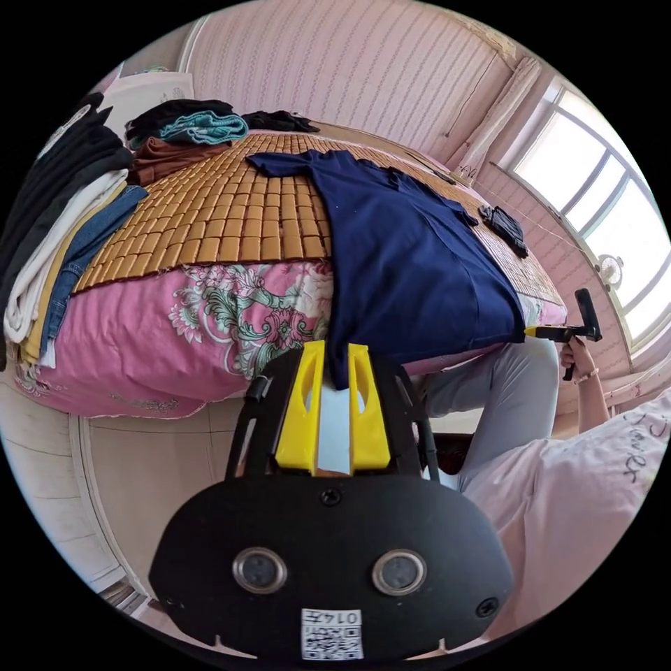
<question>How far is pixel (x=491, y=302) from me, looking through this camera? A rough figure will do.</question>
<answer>Its depth is about 0.31 meters.</answer>
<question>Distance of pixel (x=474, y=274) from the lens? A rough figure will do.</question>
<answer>It's roughly 0.33 meters from the lens.</answer>
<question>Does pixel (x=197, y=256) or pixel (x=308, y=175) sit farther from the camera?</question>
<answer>My answer is pixel (x=308, y=175).</answer>
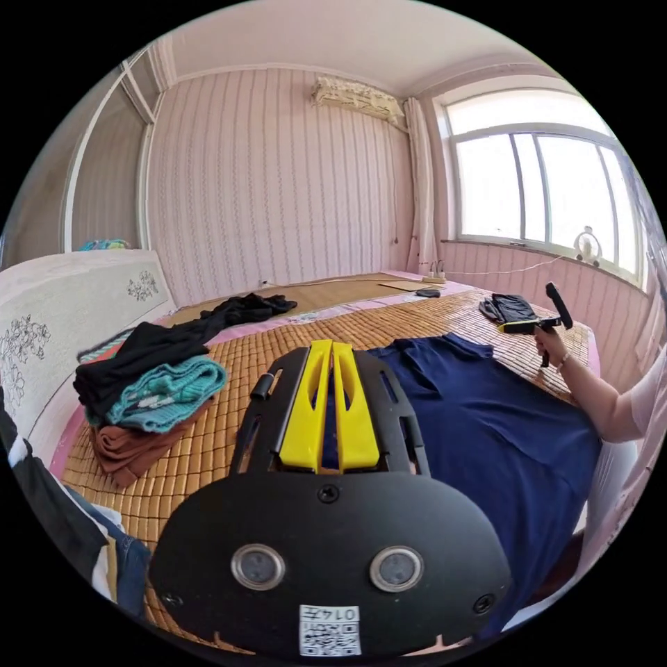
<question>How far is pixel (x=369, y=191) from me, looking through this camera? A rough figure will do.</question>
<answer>Its depth is about 1.96 meters.</answer>
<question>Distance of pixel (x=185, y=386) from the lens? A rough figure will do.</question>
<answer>It's roughly 0.32 meters from the lens.</answer>
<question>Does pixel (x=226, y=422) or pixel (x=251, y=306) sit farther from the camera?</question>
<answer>My answer is pixel (x=251, y=306).</answer>
